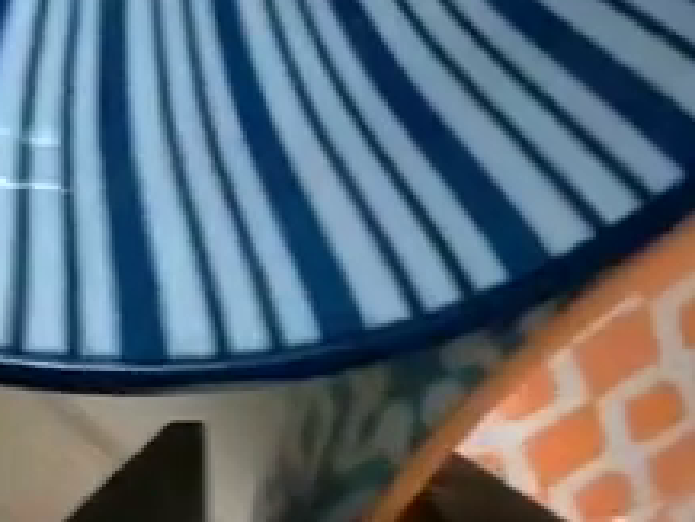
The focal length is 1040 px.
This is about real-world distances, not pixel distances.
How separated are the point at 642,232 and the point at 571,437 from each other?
0.240 ft

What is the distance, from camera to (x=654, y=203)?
0.088 meters

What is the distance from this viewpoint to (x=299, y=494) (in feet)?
0.326

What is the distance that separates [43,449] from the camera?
14.5 cm

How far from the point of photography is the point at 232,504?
157mm

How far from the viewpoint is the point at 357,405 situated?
0.098 m

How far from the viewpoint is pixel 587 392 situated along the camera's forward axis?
0.153 metres

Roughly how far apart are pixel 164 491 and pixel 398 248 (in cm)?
2.8

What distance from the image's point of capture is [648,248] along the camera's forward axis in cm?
8.8

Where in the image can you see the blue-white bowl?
[148,17]

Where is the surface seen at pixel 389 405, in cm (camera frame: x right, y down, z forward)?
(0.3, 1.3, 9.3)

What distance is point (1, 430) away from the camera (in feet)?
0.462

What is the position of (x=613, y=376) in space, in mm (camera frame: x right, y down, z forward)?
(37, 17, 153)
